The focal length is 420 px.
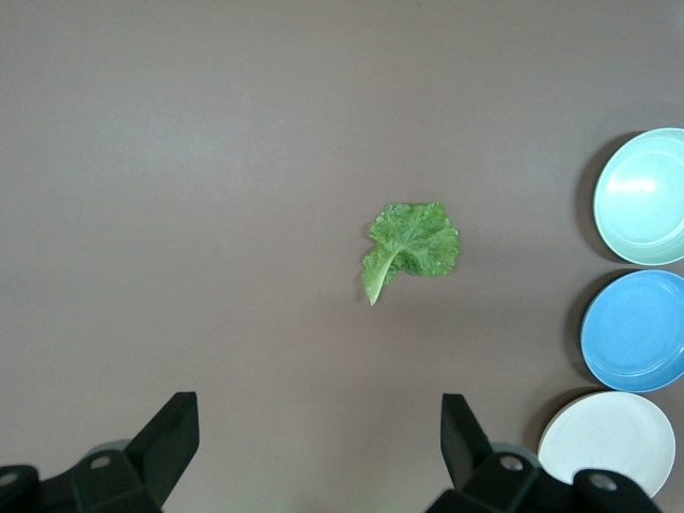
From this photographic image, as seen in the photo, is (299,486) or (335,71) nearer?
(335,71)

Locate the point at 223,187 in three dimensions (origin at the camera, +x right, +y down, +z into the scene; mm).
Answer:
(-175, -106, 595)

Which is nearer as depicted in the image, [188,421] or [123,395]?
[188,421]

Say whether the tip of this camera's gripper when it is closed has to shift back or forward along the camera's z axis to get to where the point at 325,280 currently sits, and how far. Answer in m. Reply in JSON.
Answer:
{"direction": "forward", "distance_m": 0.460}

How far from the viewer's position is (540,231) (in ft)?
2.060

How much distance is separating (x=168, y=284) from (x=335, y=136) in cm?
32.8

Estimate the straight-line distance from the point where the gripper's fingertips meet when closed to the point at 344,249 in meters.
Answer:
0.461

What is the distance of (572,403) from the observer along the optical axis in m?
0.658

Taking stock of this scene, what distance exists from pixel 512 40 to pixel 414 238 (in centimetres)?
31.3

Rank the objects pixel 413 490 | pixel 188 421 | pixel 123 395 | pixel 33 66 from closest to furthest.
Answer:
1. pixel 188 421
2. pixel 33 66
3. pixel 123 395
4. pixel 413 490

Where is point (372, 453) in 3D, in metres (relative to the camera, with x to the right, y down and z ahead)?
(0.044, 0.314, 0.674)

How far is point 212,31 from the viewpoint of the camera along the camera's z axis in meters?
0.561

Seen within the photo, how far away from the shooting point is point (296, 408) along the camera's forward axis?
2.149 feet

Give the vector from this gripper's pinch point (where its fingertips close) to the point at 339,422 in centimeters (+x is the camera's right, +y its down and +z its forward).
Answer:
(0.1, 19.7, 49.8)

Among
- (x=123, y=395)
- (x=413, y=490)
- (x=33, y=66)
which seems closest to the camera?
(x=33, y=66)

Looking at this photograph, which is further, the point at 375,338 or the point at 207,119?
the point at 375,338

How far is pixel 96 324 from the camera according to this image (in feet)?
2.027

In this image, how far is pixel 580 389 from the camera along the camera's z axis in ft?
2.206

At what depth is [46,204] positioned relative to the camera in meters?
0.587

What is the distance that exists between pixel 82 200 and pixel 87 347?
222mm

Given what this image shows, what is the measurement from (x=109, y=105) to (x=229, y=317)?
1.124 ft

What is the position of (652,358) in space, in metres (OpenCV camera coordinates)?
(0.495, 0.157, 0.661)

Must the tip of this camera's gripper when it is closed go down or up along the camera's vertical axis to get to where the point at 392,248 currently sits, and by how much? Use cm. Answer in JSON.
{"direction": "up", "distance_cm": 8.1}

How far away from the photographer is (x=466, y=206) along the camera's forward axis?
2.025 ft

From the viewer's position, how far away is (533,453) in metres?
0.683

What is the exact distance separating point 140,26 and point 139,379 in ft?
1.672

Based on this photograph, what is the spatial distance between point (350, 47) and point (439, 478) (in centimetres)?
68.6
